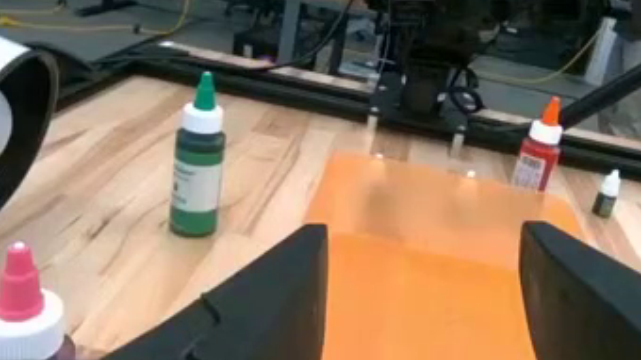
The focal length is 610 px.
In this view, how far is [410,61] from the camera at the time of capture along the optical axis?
74.0 cm

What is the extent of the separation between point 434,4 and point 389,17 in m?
0.046

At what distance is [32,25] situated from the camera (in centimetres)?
324.9

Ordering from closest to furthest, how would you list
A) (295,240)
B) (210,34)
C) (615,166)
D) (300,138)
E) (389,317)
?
1. (295,240)
2. (389,317)
3. (300,138)
4. (615,166)
5. (210,34)

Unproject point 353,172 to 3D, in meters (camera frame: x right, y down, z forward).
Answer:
(0.028, -0.006, 0.500)

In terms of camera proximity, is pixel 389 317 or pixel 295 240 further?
pixel 389 317

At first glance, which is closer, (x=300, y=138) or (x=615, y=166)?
(x=300, y=138)

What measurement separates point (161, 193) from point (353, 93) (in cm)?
36.7

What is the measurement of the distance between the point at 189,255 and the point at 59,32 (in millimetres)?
3110

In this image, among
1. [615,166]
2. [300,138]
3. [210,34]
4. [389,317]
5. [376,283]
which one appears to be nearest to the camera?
[389,317]

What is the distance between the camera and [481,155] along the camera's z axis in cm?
72.5

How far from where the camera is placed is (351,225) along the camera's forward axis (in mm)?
511

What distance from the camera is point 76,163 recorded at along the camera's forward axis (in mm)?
538

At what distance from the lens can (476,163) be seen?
696 mm

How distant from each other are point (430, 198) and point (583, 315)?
0.409 meters

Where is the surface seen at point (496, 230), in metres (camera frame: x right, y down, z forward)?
(0.142, 0.041, 0.482)

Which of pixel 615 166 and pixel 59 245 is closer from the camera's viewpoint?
pixel 59 245

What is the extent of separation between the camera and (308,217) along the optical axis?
516 mm

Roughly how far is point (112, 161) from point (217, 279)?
196mm

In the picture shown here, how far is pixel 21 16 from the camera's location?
3367mm

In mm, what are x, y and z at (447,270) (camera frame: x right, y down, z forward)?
(100, 70, 474)

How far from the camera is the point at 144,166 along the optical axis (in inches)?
21.92

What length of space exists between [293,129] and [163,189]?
221 millimetres
